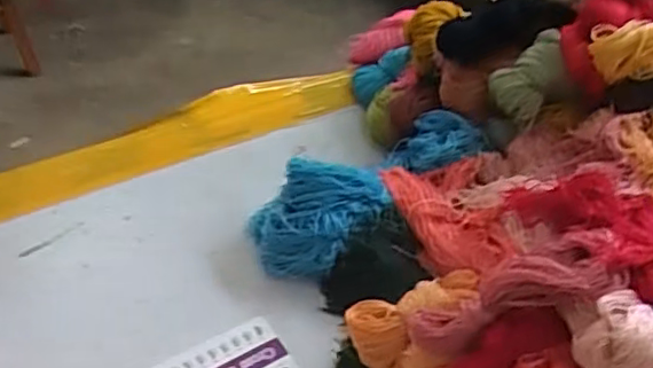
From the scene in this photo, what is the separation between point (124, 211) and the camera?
800mm

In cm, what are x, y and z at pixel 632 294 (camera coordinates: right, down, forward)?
(25.2, 9.0, 55.6)

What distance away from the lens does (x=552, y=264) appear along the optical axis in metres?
0.585

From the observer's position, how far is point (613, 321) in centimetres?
53.0

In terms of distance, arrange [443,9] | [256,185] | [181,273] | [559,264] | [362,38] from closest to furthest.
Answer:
[559,264] → [181,273] → [256,185] → [443,9] → [362,38]

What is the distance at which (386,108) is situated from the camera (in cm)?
96.4

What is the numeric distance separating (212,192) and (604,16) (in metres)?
0.514

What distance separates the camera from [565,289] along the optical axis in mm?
573

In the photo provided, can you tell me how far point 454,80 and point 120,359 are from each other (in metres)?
0.529

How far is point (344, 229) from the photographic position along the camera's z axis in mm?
751

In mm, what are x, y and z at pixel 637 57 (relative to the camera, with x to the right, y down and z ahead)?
(350, -142, 744)

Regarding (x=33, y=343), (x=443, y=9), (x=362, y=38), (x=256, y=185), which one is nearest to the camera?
(x=33, y=343)

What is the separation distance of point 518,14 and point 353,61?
318 millimetres

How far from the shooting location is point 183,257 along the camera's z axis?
781 mm

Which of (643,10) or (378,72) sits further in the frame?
(378,72)

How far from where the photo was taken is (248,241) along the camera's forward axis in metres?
0.801

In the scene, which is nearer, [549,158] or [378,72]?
[549,158]

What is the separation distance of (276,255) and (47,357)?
0.815ft

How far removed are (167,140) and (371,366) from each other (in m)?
0.428

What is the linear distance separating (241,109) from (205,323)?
348 mm

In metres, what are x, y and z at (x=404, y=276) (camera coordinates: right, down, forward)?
(0.086, 0.101, 0.747)

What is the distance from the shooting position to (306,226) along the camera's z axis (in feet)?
2.461

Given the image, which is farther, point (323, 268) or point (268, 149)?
point (268, 149)
